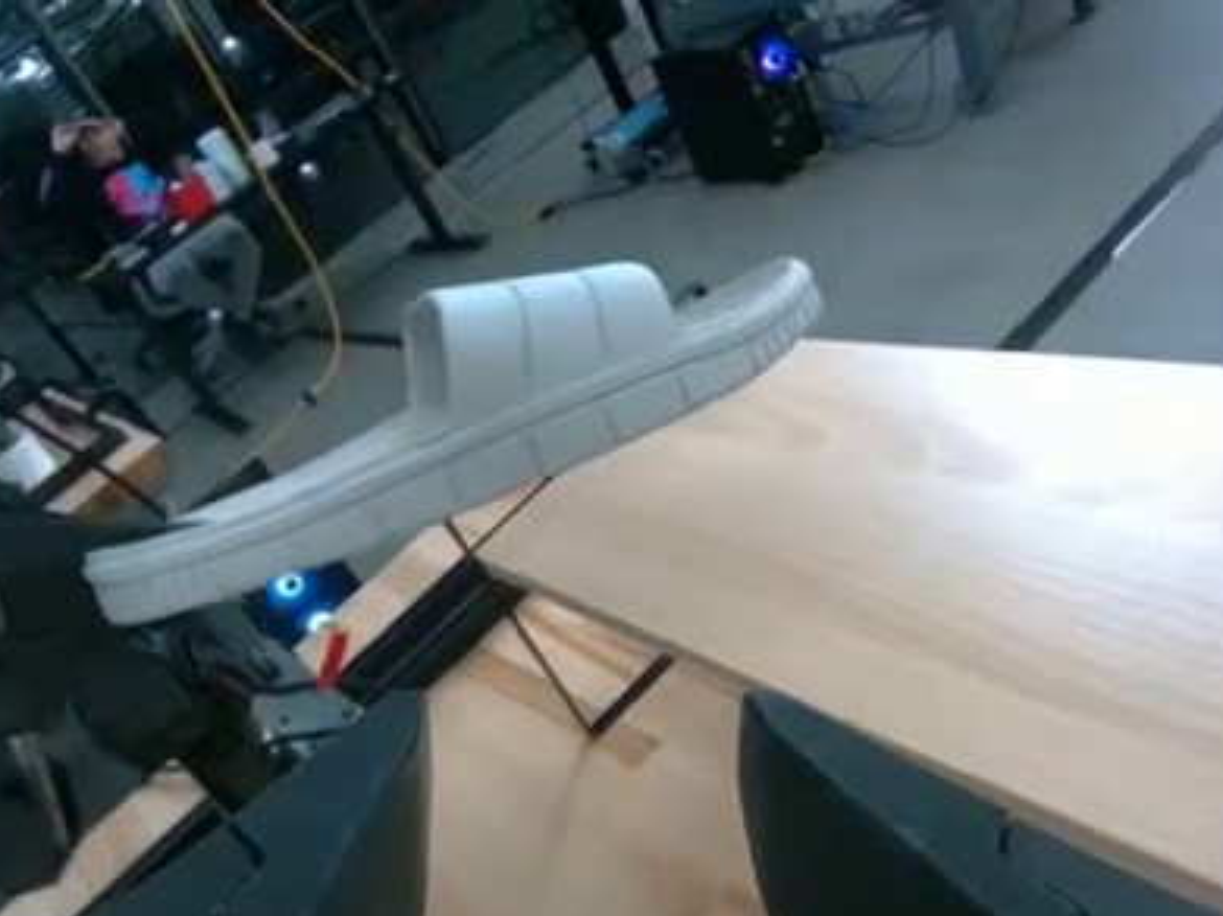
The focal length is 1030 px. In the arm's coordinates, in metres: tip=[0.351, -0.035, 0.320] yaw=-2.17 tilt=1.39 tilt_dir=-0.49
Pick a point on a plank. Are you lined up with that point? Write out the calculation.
Plank: pixel (1127, 578)
Spot straight below the gripper: below the image
Offset right in the image ≈ 0.107 m
Offset up in the image ≈ 0.186 m
Image right, in the arm's axes = (cos(yaw), sin(yaw)) = (cos(-2.17), sin(-2.17)) = (-0.564, -0.826)
Image up, in the arm's axes = (-sin(yaw), cos(yaw)) = (0.826, -0.564)
Move = offset right · image right + offset up · image up = 0.107 · (-0.564, -0.826) + 0.186 · (0.826, -0.564) = (0.093, -0.193) m
New position = tip + move = (0.351, -0.035) + (0.093, -0.193) = (0.444, -0.228) m
Distance to move = √(0.093² + (-0.193)²) = 0.214 m
Lined up (within 0.02 m)? 0.214 ≥ 0.02, so no
